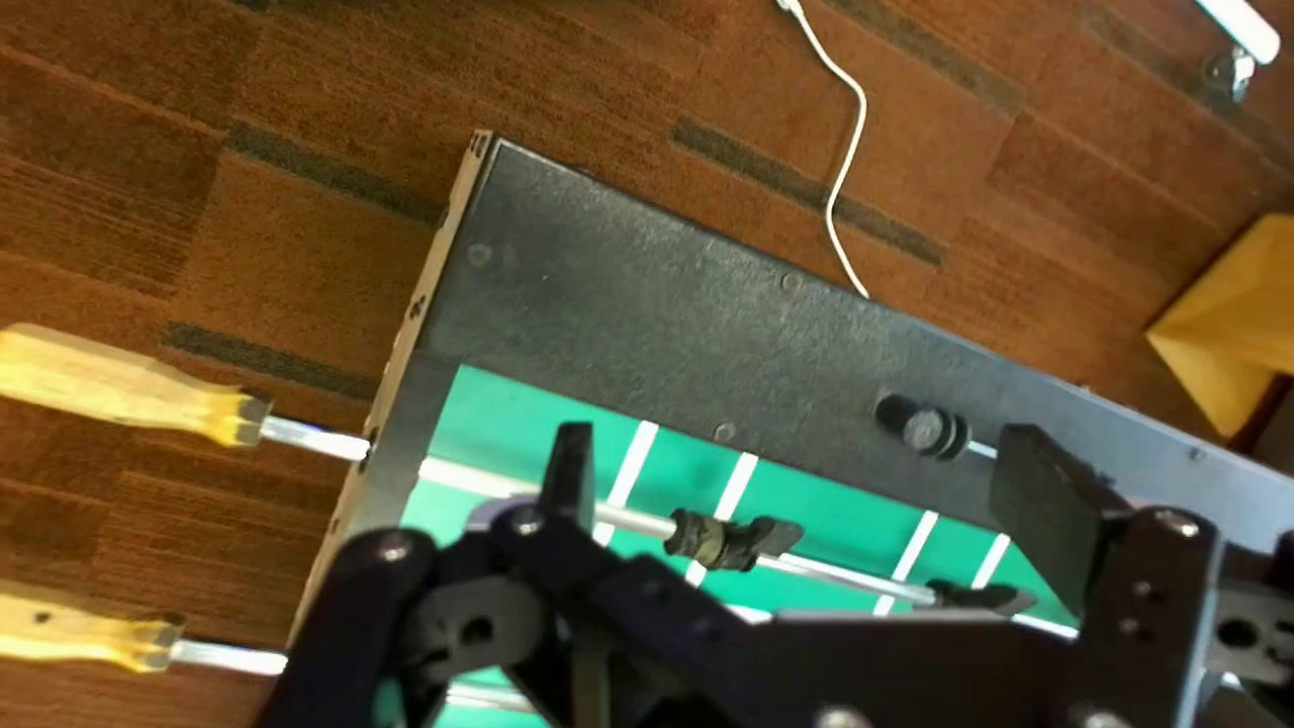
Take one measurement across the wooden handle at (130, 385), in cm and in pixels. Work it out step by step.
Actual size: about 3.6 cm
Endpoints: (120, 423), (139, 353)
Apparent size = sqrt((139 - 120)^2 + (423 - 353)^2) = 73 px
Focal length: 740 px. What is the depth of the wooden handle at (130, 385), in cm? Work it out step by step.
Depth = focal length * actual size / apparent size = 740 * 3.6 / 73 = 36.5 cm
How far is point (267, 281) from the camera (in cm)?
121.5
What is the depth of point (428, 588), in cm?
10.4
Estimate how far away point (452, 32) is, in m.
1.184
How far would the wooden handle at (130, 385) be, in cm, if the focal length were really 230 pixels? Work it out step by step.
Depth = focal length * actual size / apparent size = 230 * 3.6 / 73 = 11.3 cm
